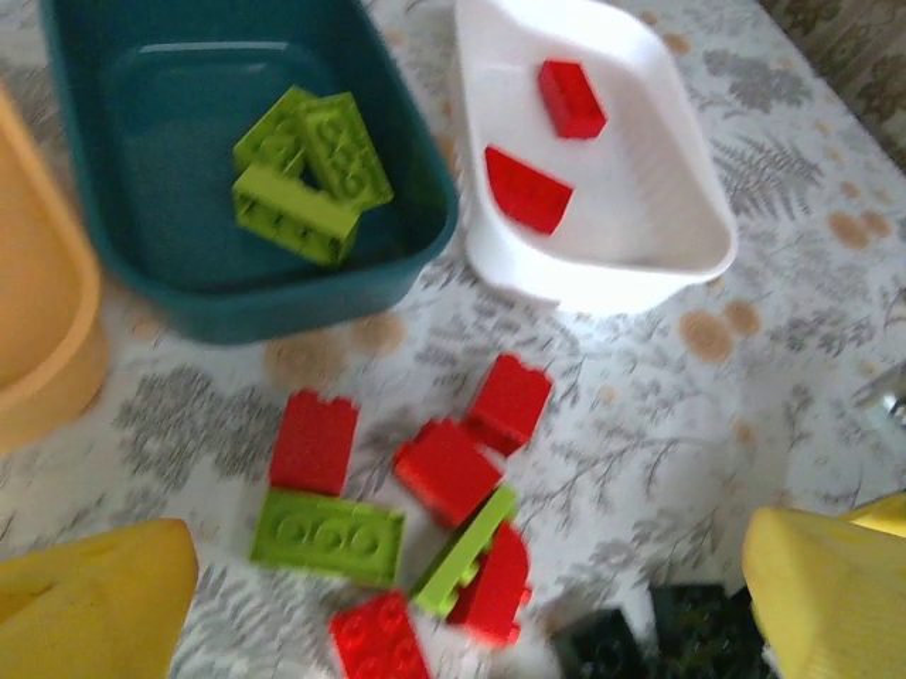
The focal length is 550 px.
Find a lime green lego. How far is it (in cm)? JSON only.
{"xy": [331, 536], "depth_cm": 24.3}
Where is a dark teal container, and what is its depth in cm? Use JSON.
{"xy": [164, 81], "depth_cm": 34.0}
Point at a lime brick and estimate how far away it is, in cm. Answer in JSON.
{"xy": [341, 152], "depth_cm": 31.3}
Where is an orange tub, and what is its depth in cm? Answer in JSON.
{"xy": [36, 275], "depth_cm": 26.4}
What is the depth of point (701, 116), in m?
0.49
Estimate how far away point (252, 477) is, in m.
0.25
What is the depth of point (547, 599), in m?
0.27
